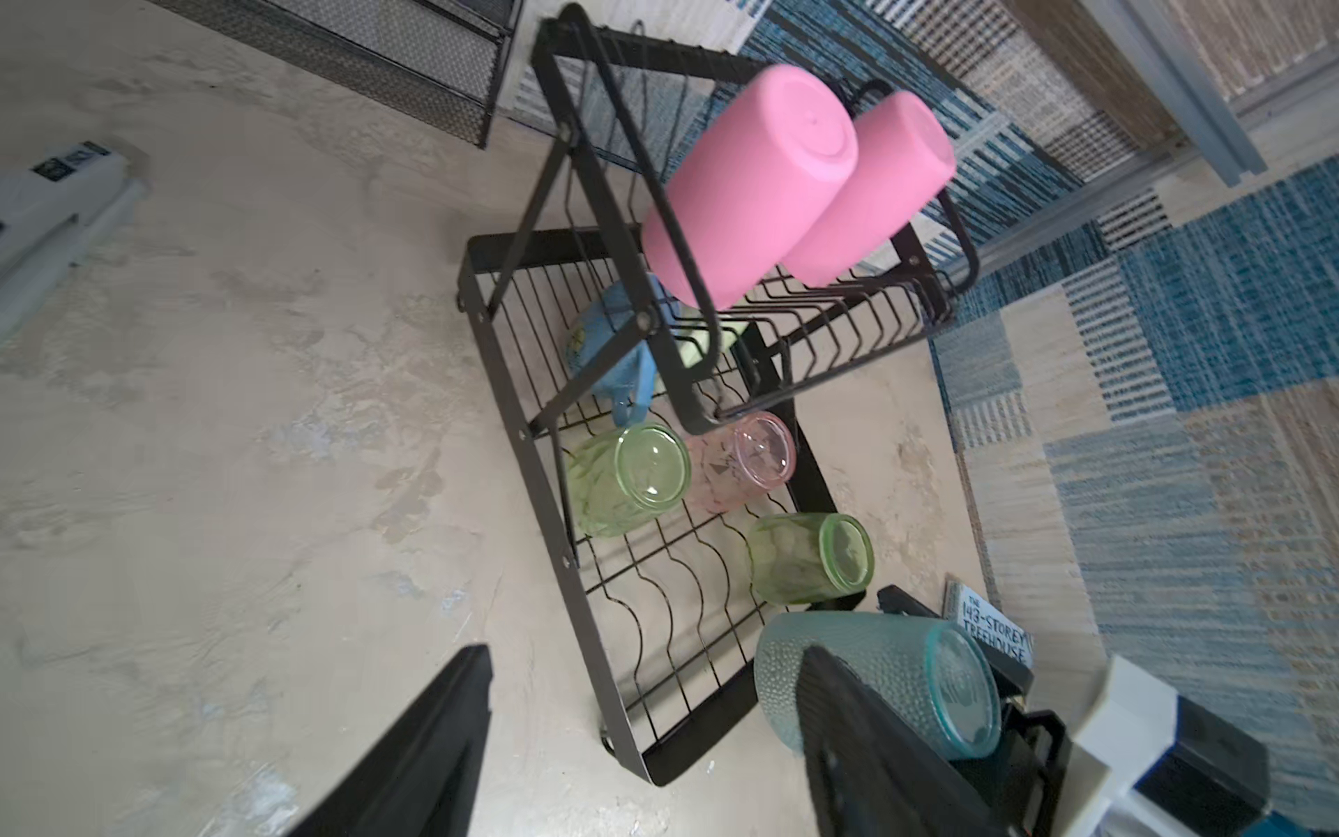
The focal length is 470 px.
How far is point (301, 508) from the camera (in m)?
0.326
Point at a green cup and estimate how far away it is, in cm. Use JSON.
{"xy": [807, 558], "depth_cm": 41.2}
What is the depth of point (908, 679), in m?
0.242
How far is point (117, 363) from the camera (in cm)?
30.2
